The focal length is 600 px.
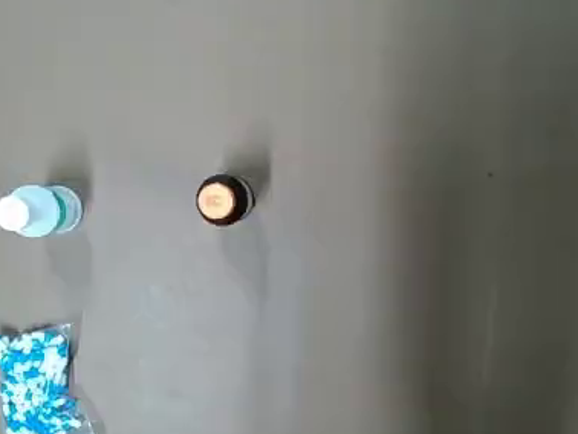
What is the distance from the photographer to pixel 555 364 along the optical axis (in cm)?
58.0

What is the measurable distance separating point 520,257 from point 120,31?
17.51 inches

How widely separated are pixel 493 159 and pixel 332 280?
19.5 centimetres

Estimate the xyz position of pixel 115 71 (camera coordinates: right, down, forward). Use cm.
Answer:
(-16.6, -13.9, 58.5)

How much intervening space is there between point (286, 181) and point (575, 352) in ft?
1.105

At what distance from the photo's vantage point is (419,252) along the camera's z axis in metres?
0.581

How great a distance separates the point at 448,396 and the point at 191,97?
391 mm

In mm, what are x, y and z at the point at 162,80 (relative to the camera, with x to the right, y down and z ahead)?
(-120, -130, 584)

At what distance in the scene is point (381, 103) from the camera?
1.893ft

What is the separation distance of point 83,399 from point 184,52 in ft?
1.187

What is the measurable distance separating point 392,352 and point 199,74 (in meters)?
0.331

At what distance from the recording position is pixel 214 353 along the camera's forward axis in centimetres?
59.3

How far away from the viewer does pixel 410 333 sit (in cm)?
58.5

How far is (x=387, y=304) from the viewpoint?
0.584m

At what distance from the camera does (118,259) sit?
59.3 cm

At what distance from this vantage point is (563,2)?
0.567 metres

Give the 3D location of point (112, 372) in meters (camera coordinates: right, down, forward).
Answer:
(-0.180, 0.159, 0.597)

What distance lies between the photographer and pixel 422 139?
577mm
